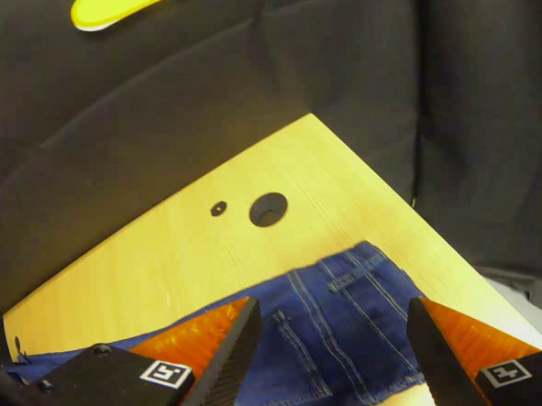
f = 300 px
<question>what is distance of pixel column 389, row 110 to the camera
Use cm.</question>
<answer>50</answer>
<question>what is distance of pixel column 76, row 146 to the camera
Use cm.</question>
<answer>32</answer>
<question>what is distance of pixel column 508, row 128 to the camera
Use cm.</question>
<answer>38</answer>
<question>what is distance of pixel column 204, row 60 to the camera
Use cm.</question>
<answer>31</answer>
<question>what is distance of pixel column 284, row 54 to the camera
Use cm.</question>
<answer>34</answer>
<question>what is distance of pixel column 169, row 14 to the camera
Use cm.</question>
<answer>25</answer>
